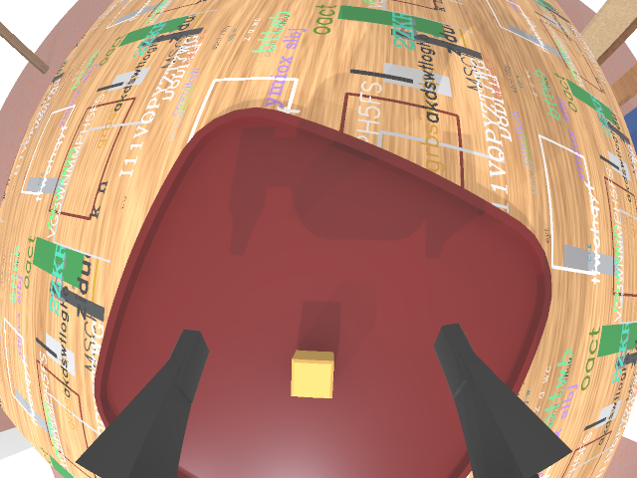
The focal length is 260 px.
tip-to-tray at <318, 276> offset - Left: 0.1 cm / up: 0.2 cm / forward: 5.0 cm.
TCP approach offset of the point at <124, 319> - 3.3 cm.
remaining stroke from the fingertips to the point at <236, 59> - 16.7 cm.
the point at <236, 59> left-right relation to gripper - Left.
forward distance from the fingertips along the gripper's axis to the point at <278, 64> - 15.7 cm.
wrist-cam gripper alignment to the block at <313, 373> - Left: 0.4 cm / down: 2.6 cm.
pre-approach fingertip alignment for the point at <278, 64> - Left: 3.3 cm / up: 13.3 cm.
L/R of the point at <124, 319> w.r.t. gripper - Left.
